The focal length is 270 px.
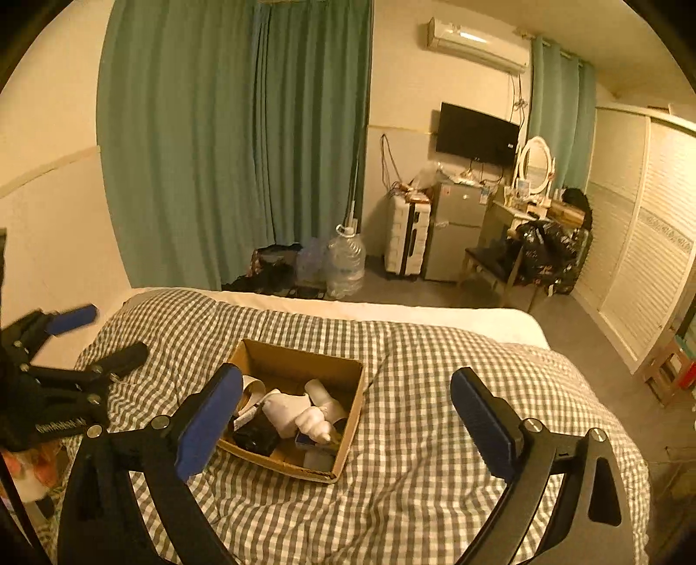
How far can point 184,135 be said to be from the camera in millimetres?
1032

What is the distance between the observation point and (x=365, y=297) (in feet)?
6.16

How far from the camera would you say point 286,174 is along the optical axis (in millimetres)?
2034

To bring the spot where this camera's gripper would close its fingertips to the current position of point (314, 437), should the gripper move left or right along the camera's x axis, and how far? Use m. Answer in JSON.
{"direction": "left", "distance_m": 0.048}

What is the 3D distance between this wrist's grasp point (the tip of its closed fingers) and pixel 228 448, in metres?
0.31

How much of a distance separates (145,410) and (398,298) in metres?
1.70

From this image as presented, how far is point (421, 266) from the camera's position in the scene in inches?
81.26

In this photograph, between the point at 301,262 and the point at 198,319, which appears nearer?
the point at 198,319

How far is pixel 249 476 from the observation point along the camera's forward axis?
34.4 centimetres

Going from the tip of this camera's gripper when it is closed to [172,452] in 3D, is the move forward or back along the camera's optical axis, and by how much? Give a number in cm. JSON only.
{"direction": "back", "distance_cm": 7.5}

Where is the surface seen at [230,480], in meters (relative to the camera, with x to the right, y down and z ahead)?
(-0.191, 0.309, 0.333)

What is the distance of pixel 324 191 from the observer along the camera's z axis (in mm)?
2091

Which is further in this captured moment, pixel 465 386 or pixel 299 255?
pixel 299 255

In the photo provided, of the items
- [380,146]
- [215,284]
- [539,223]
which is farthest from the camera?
[380,146]

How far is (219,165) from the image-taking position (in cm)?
142.4

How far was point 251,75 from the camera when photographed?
1.45 meters

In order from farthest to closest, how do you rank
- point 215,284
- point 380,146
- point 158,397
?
1. point 380,146
2. point 215,284
3. point 158,397

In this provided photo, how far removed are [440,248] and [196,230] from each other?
1.68m

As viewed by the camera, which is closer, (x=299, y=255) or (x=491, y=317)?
(x=491, y=317)

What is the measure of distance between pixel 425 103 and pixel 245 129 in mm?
1399

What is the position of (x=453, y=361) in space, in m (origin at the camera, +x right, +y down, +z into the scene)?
(0.202, 0.130, 0.470)

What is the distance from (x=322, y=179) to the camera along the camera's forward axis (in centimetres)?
202.8

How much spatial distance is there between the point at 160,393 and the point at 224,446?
228 mm

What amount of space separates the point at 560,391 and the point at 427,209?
1.59 m

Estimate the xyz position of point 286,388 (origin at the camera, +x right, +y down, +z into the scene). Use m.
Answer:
(-0.113, 0.181, 0.476)

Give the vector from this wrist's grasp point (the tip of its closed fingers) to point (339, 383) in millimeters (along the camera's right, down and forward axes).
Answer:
(-12, 121, 323)

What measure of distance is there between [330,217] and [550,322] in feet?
6.67
